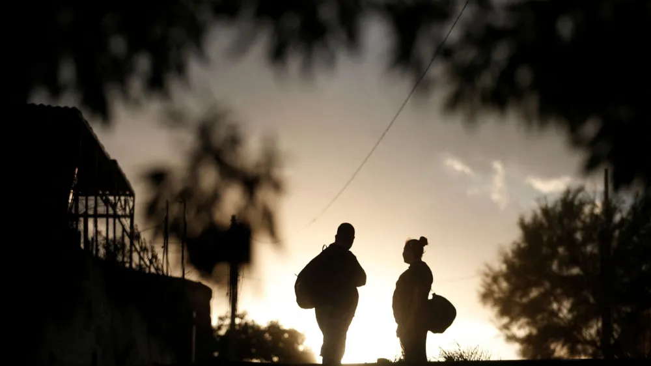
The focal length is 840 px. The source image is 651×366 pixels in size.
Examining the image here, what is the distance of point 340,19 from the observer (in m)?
4.45

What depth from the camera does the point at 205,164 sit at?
102ft

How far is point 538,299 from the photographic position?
3562 cm

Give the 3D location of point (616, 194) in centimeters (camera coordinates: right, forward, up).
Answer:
(162, 466, -6)

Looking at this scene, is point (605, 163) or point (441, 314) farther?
point (441, 314)

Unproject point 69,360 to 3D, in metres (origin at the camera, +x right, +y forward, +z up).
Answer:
(-4.93, 16.12, -3.42)

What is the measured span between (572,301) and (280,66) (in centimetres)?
3267

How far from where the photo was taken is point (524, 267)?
35.9 metres

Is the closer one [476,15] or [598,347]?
[476,15]

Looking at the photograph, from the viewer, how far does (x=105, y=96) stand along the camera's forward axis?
14.0 ft

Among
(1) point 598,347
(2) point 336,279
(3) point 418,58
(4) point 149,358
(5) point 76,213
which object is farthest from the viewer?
(1) point 598,347

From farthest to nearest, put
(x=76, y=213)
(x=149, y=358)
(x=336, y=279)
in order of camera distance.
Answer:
1. (x=149, y=358)
2. (x=76, y=213)
3. (x=336, y=279)

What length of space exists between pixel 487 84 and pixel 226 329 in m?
76.1

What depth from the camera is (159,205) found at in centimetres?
3120

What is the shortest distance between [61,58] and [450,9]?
6.67ft

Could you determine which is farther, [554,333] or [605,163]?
[554,333]

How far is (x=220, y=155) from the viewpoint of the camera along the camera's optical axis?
3123cm

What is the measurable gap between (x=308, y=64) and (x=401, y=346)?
4180mm

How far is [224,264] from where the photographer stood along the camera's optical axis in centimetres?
3681

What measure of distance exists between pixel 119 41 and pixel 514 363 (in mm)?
3837

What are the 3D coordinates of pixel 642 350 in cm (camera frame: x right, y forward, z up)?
(1204, 3173, -634)

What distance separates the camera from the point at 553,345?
1379 inches

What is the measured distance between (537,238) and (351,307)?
96.4 ft
